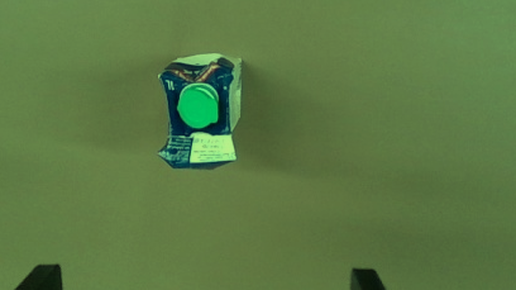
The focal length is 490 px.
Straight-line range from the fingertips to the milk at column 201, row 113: 21.7cm.
